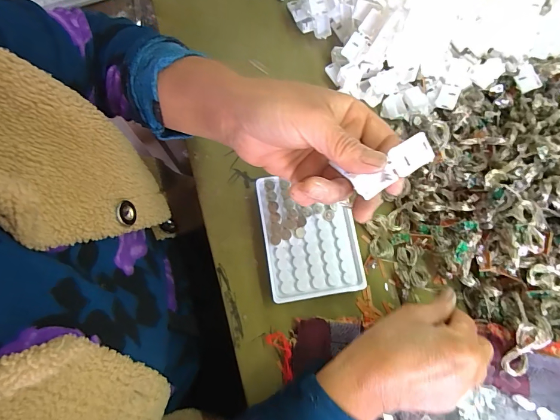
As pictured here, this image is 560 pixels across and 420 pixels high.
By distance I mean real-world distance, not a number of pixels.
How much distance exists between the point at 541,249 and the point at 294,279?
0.733 feet

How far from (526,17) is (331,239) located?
35.0 cm

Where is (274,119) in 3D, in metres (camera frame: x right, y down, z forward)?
(-0.004, -0.059, 0.226)

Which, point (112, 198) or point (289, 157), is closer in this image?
point (289, 157)

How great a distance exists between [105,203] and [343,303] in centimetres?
25.1

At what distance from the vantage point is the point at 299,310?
36.4cm

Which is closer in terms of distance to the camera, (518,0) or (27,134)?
(27,134)

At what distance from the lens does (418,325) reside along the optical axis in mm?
272

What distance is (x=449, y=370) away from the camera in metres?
0.26

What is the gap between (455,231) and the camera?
14.37 inches

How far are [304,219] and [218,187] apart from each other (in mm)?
106

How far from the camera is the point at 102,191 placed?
30.4 centimetres

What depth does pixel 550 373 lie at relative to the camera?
0.31 m

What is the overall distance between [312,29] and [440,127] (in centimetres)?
19.6

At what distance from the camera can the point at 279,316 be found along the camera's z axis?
0.36 metres

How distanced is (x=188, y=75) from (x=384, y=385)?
287 millimetres

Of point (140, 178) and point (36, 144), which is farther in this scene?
point (140, 178)

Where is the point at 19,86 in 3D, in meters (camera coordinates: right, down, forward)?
(-0.174, -0.082, 0.233)

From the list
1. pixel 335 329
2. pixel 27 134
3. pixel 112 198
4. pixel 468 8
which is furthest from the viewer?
pixel 468 8

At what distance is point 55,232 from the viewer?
26.3 centimetres

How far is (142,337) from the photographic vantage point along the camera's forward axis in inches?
12.08

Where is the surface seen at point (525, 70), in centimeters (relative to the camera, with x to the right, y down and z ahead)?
(26.4, -15.0, 37.7)

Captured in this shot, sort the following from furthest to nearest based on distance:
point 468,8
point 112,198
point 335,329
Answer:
1. point 468,8
2. point 335,329
3. point 112,198
